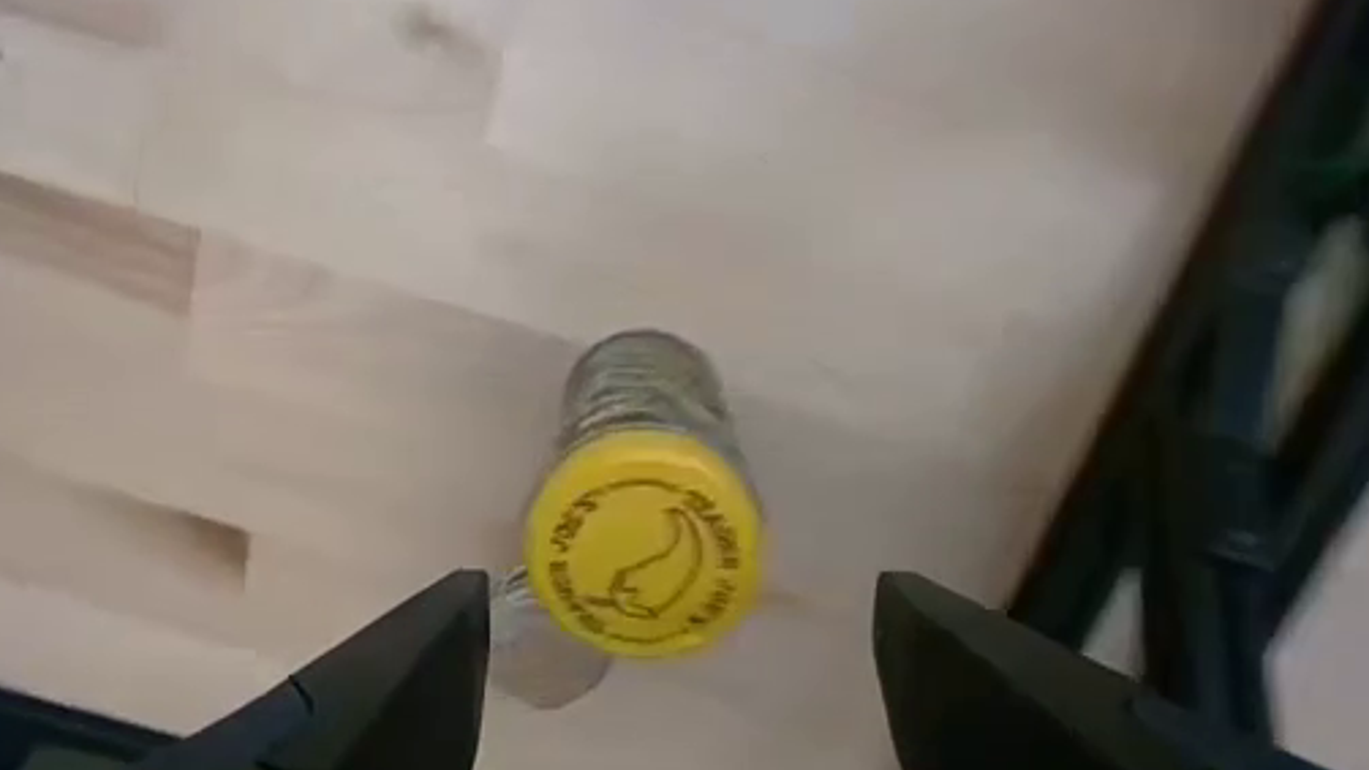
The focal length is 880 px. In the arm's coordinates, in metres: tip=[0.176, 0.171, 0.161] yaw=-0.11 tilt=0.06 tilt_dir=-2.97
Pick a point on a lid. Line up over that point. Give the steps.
Lid: at (643, 518)
Going straight down, the gripper lands at: (666, 306)
Offset right in the picture ≈ -0.005 m
Offset up in the picture ≈ -0.019 m
Picture right, in the arm's axes = (cos(yaw), sin(yaw)) = (cos(-0.11), sin(-0.11)) = (0.994, -0.110)
Picture up, in the arm's axes = (-sin(yaw), cos(yaw)) = (0.110, 0.994)
Move = offset right × picture right + offset up × picture up = -0.005 × (0.994, -0.110) + (-0.019) × (0.110, 0.994) = (-0.007, -0.018) m
Goal = tip + move = (0.176, 0.171) + (-0.007, -0.018) = (0.169, 0.153) m
Distance to move = √((-0.007)² + (-0.018)²) = 0.019 m
Lined up before the move (within 0.02 m)? 0.019 < 0.02, so yes
